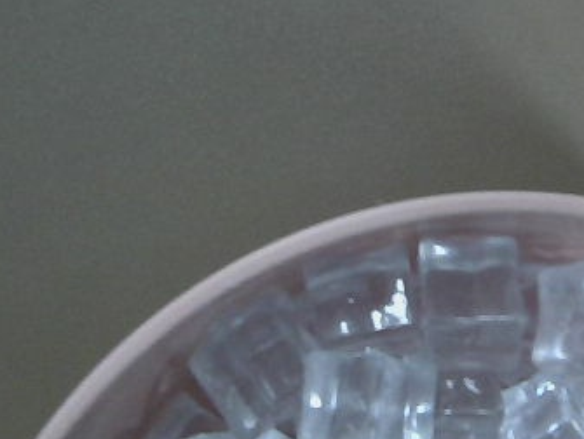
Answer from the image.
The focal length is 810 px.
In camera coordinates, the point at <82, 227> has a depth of 23.9 centimetres.
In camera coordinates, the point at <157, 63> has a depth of 23.6 centimetres.
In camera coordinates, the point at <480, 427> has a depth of 18.2 centimetres.
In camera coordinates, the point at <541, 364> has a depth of 17.5 centimetres.
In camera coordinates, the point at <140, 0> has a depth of 23.5 centimetres.
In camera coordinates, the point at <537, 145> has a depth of 23.7 centimetres.
